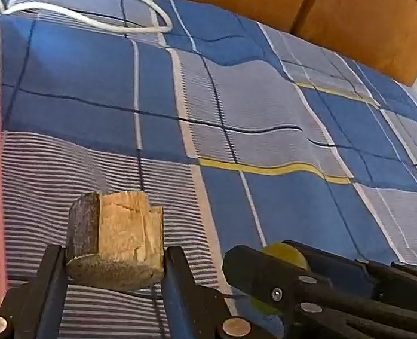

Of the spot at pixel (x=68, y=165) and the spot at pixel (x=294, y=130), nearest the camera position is the spot at pixel (x=68, y=165).
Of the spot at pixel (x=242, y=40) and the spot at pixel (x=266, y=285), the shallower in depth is the spot at pixel (x=266, y=285).
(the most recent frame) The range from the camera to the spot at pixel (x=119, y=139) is 26cm.
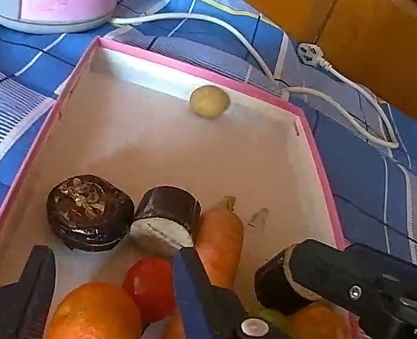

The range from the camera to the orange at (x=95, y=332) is 12cm.
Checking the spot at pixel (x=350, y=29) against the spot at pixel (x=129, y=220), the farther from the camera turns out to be the spot at pixel (x=350, y=29).
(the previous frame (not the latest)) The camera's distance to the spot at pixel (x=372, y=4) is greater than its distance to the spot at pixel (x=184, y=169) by 32cm.
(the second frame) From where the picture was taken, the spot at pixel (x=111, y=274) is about 17cm away.
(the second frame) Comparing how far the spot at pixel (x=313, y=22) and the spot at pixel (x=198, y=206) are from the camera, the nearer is the spot at pixel (x=198, y=206).
